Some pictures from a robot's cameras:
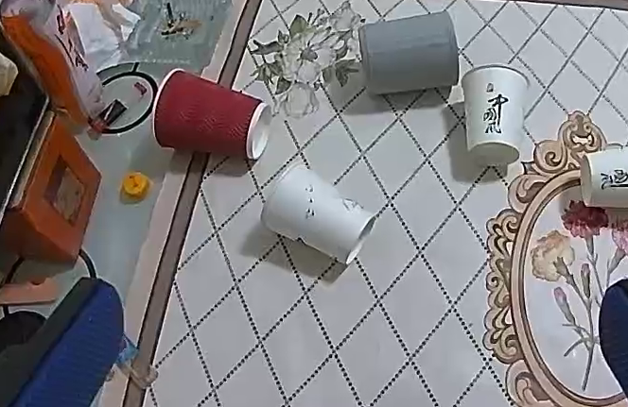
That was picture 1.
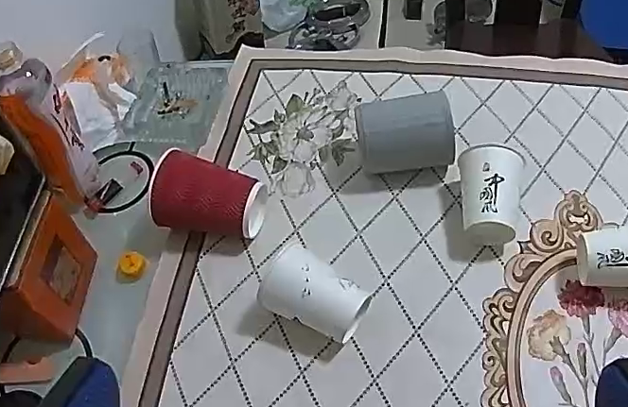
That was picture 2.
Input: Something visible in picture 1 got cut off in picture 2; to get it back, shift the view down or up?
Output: down
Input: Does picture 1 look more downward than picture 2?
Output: yes
